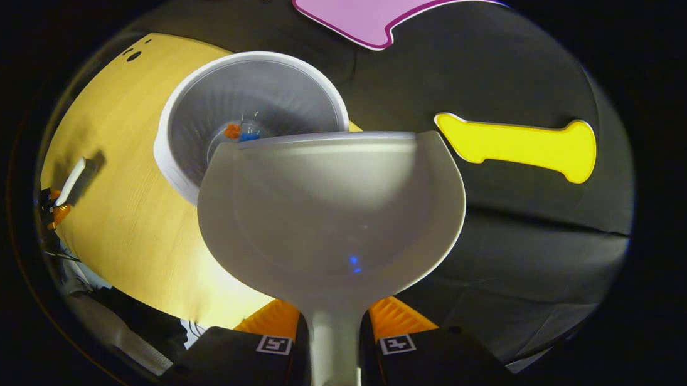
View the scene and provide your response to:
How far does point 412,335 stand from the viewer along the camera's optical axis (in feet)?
0.211

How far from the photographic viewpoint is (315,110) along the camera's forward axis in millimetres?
271

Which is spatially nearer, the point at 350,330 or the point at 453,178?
the point at 350,330

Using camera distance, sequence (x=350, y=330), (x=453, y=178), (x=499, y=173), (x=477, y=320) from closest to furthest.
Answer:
(x=350, y=330) → (x=453, y=178) → (x=499, y=173) → (x=477, y=320)

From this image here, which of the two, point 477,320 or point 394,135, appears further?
point 477,320

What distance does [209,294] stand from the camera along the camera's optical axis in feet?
1.140

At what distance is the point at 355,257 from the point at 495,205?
48.2 cm

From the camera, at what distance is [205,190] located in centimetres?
13.1

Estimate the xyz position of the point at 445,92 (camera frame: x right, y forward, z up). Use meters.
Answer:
(0.137, 0.212, 0.153)

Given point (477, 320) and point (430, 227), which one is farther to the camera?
point (477, 320)

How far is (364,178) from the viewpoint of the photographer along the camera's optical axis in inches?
6.81

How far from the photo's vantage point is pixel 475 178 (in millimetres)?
385

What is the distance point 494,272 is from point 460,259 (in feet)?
0.450

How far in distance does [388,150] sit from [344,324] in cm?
15.6

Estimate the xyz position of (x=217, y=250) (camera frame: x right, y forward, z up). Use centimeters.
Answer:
(-8.4, 11.0, -4.4)

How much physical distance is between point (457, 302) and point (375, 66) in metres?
0.763

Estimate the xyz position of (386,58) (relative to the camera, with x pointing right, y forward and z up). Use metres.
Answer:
(0.059, 0.204, 0.202)

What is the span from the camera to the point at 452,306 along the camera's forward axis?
0.511 metres

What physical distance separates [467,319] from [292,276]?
707 millimetres

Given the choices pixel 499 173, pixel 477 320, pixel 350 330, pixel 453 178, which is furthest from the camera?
pixel 477 320

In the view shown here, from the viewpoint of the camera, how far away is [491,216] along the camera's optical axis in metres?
0.459

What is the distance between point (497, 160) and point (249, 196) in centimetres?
37.7

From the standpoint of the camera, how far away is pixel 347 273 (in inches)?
5.75
